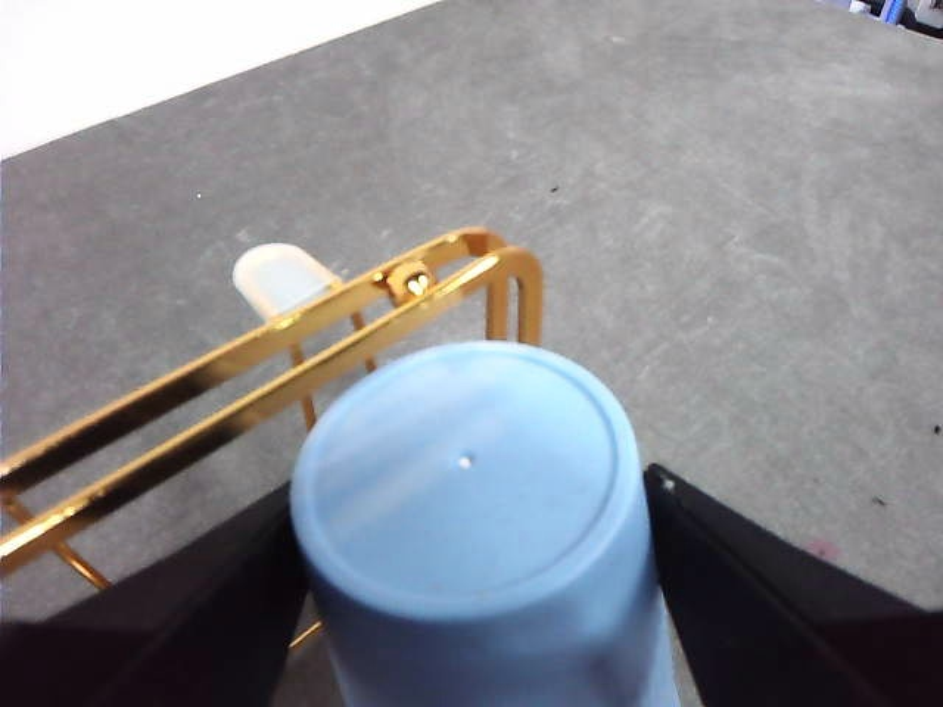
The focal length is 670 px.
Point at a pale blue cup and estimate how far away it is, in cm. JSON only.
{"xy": [469, 514], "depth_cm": 9.4}
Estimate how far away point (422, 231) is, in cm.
39.9
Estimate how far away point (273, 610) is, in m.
0.105
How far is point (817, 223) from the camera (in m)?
0.392
